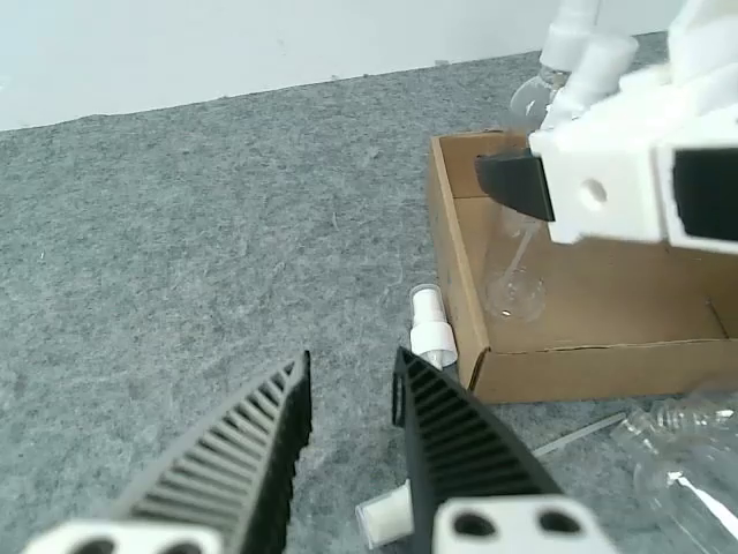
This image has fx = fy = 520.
Q: Point (173, 327) is how far from the camera? A rough figure will do. Say it as you would aloud.
A: two hundred ninety-eight millimetres
Q: What is the direct line distance between point (527, 486) and point (213, 212)? A rough figure will do. Say it as you would aloud.
A: three hundred sixteen millimetres
Q: Depth-wise, point (527, 486) or point (213, 212): which comes first?
A: point (527, 486)
Q: depth of point (242, 122)
A rough figure will do. Say it as you would aloud.
A: four hundred thirty-two millimetres
Q: What's the spatial distance between point (173, 327) and point (582, 324)? A rough figure will do. Say it as you would aloud.
A: two hundred thirty-one millimetres
